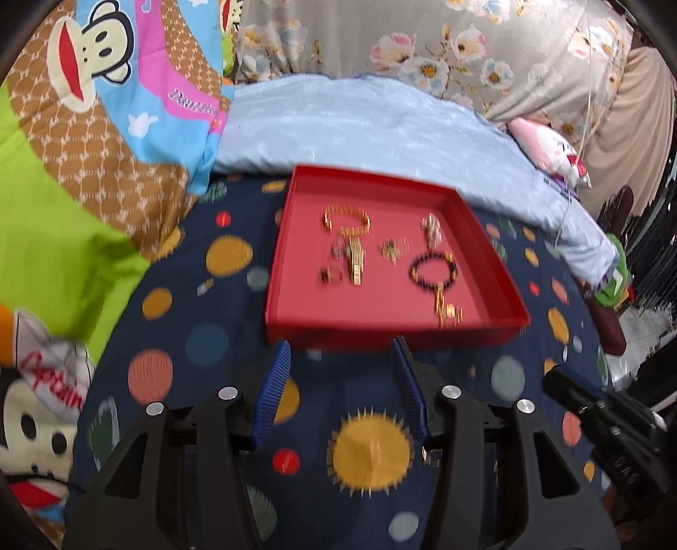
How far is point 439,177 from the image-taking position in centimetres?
40.5

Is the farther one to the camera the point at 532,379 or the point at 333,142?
the point at 333,142

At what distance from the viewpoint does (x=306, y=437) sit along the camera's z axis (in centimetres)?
16.1

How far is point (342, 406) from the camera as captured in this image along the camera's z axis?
18.2 centimetres

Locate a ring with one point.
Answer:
[331, 275]

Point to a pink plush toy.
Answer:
[550, 152]

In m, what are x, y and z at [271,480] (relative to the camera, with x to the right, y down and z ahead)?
(-0.047, 0.143, 0.135)

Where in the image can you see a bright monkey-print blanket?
(85, 127)

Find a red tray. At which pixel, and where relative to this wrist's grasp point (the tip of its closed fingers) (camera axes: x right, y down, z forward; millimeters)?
[394,328], offset (40, 4, 50)

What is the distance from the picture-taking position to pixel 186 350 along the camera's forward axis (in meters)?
0.188

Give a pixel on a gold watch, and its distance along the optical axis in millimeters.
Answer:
[356, 265], 269 millimeters

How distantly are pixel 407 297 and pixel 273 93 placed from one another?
740 mm

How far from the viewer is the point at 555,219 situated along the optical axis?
1.428 feet

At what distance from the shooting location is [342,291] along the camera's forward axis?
25.6 cm

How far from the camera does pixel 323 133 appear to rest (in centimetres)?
44.1

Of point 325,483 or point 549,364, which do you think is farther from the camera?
point 549,364

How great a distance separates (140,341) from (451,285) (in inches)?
13.03

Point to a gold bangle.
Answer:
(347, 218)

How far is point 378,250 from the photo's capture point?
11.90 inches

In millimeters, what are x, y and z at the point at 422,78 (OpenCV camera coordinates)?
(356, -837, 833)

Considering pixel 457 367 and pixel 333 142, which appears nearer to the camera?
pixel 457 367

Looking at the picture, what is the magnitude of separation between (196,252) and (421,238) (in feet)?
0.913

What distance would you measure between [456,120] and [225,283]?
1011 mm
